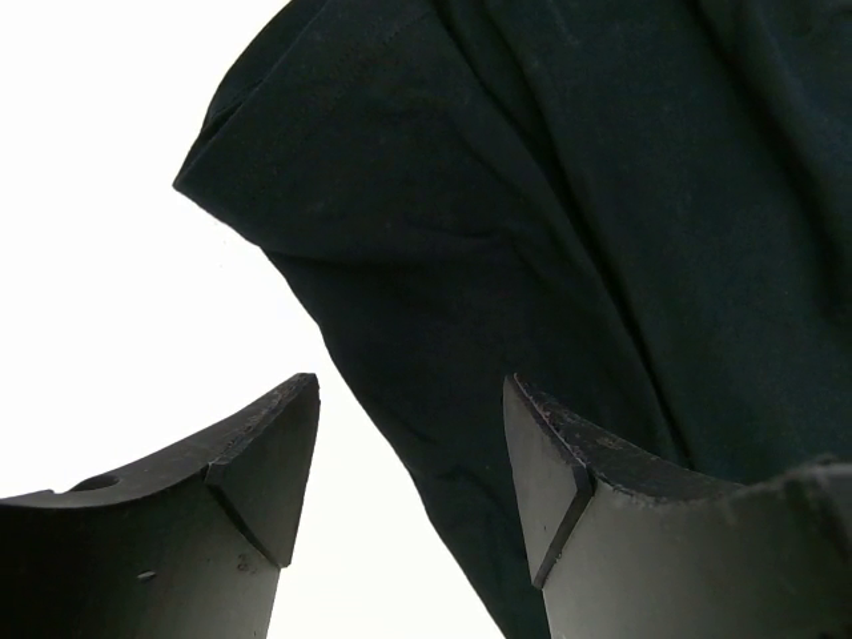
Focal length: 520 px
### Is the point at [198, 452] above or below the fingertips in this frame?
Below

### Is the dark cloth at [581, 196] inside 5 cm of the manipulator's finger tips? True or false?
False

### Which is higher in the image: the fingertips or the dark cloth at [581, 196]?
The dark cloth at [581, 196]

